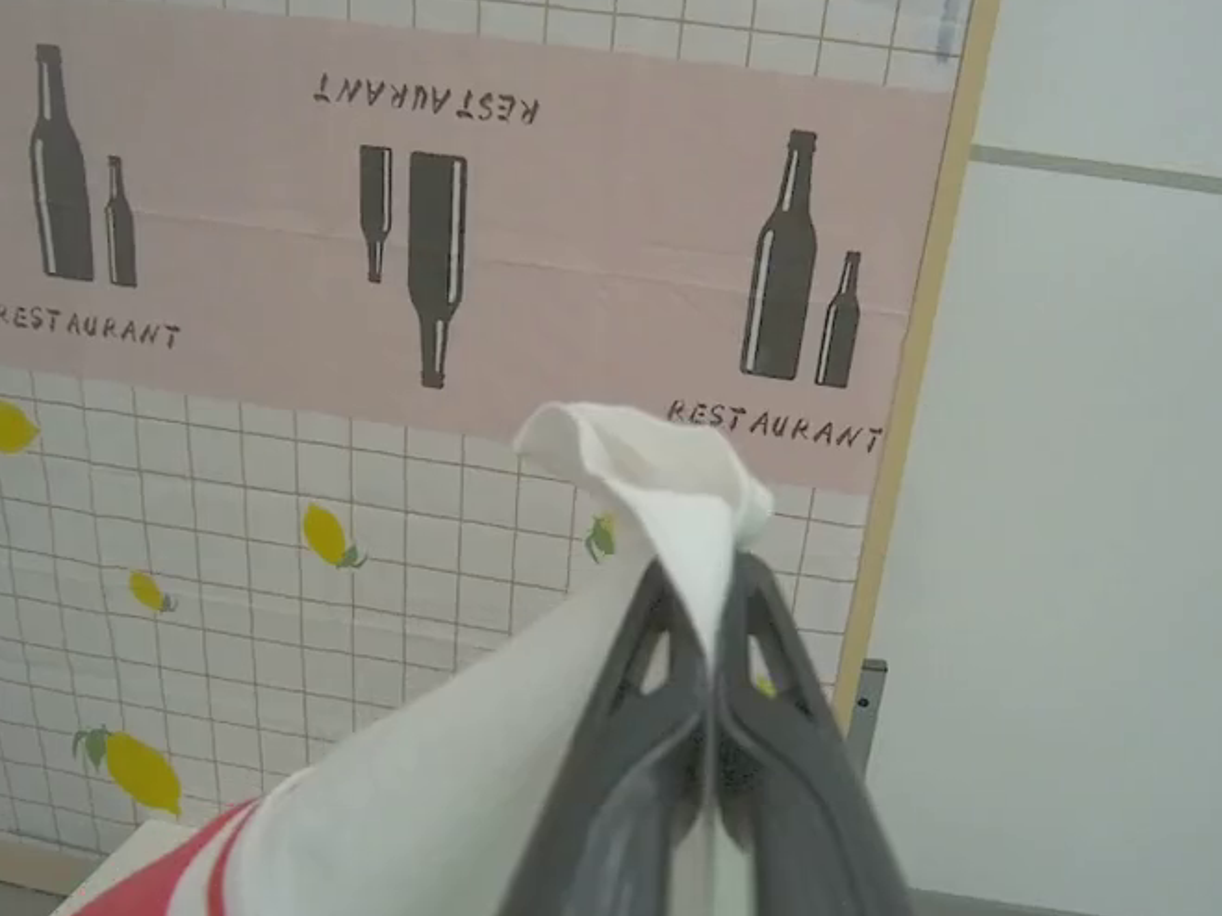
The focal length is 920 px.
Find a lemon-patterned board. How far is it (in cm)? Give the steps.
Position in the image: (138, 766)
Opposite edges: (86, 730), (179, 800)
Apparent size = √((179 − 86)² + (800 − 730)²) = 116 px
True size ≈ 11.7 cm
Depth = focal length × true size ÷ apparent size = 920 × 11.7 ÷ 116 = 92.8 cm
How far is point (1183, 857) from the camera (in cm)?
101.2
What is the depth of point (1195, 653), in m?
0.934
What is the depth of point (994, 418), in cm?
88.0
